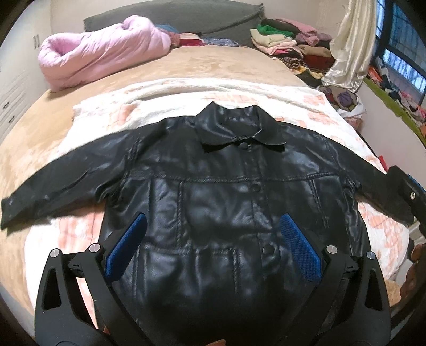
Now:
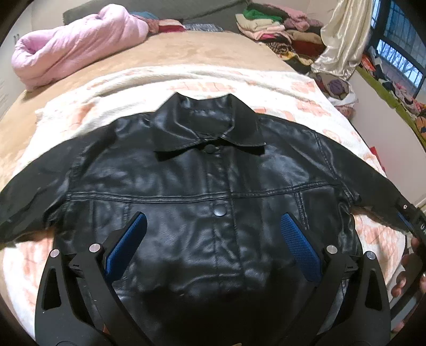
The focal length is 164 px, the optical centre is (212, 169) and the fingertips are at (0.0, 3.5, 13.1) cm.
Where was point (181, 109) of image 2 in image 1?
[218, 115]
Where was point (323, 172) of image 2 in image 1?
[330, 165]
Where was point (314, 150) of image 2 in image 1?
[323, 149]
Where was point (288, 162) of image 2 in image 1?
[303, 157]
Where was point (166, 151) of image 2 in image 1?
[211, 145]
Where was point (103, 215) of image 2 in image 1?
[160, 191]
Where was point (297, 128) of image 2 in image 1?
[308, 133]
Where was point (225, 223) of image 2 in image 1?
[260, 197]
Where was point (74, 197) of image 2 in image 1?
[131, 175]
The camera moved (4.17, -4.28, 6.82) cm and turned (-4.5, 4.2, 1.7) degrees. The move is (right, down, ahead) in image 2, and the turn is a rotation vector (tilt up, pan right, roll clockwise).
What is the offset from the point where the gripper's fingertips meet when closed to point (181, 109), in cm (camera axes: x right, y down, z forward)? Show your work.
In image 1: (218, 115)
Lens distortion: too large to triangulate
Estimated depth: about 28.0 cm
Right of the camera: about -5.7 cm
Down from the camera: about -10.9 cm
Offset = (right, down, depth) - fingertips = (-5.7, -10.9, 28.0) - (0.0, 3.5, 13.1) = (-5.7, -14.4, 14.9) cm
Would the fingertips close on that exact spot? no
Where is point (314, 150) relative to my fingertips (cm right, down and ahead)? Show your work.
In image 1: (323, 149)
Lens distortion: too large to triangulate
Estimated depth: about 26.5 cm
Right of the camera: about 19.3 cm
Down from the camera: about -3.7 cm
Offset = (right, down, depth) - fingertips = (19.3, -3.7, 26.5) - (0.0, 3.5, 13.1) = (19.3, -7.2, 13.4) cm
Would the fingertips close on that exact spot? no
